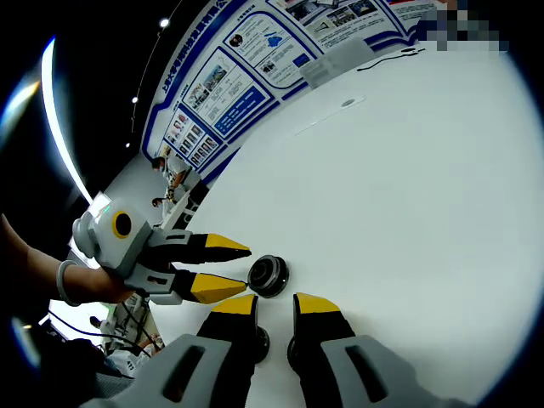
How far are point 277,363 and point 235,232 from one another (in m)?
0.238

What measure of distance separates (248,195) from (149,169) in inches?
184.95

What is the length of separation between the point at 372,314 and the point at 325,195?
14.6 cm

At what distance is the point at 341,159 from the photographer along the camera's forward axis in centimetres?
23.6

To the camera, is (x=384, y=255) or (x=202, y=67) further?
(x=202, y=67)

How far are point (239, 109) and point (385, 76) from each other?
2.286 meters

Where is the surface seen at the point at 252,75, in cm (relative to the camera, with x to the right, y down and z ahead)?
(-28.8, -165.7, 174.8)

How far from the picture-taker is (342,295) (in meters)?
0.120

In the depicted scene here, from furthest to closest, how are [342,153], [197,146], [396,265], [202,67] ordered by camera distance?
[197,146] > [202,67] > [342,153] > [396,265]

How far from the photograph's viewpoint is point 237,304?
3.32 inches

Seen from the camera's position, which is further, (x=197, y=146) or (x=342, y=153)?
(x=197, y=146)

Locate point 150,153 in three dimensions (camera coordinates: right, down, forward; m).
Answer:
(-3.055, -1.389, 3.492)

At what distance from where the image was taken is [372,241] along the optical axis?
130 millimetres

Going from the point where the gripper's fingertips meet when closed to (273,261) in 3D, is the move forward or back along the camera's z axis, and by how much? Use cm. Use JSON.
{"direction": "forward", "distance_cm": 4.6}

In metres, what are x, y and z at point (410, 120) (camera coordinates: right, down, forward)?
(0.188, -0.125, 0.175)

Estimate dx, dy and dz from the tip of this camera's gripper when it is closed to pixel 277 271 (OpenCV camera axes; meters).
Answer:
(-0.002, -0.004, 0.037)

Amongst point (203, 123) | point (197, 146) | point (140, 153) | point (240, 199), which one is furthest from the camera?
point (140, 153)

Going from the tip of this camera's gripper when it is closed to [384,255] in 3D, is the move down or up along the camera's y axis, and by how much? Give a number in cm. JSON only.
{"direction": "up", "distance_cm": 2.8}

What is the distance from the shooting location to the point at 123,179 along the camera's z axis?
10.741ft

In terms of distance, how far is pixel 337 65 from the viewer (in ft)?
2.211

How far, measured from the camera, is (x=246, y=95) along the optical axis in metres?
2.008

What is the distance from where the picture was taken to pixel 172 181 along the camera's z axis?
216.9 cm

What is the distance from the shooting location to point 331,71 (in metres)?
0.713

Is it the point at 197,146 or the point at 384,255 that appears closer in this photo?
the point at 384,255

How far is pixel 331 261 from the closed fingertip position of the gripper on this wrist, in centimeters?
5.3

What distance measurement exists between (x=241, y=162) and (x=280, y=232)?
52.1cm

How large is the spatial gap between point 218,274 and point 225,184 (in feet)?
1.435
